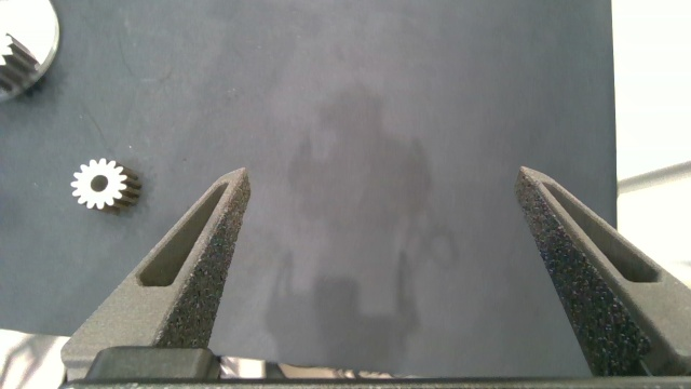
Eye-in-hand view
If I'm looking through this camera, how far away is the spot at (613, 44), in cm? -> 38.0 cm
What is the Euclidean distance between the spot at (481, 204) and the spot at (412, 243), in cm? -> 7.7 cm
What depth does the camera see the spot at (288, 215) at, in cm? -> 31.6 cm
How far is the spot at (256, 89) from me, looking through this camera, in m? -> 0.335 m
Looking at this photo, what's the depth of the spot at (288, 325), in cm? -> 29.9 cm
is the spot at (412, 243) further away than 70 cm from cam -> No
